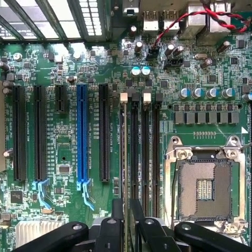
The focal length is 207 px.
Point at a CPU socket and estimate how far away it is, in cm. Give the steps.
Position in the image: (204, 189)
Edges: (165, 186), (245, 185)
Span in the image = √((245 - 165)² + (186 - 185)²) = 80 px
Physical span ≈ 7.7 cm
Distance = focal length × physical span / span in the image = 207 × 7.7 / 80 = 19.9 cm
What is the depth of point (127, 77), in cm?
19.9
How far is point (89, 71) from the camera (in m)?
0.200
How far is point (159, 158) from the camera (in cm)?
19.8
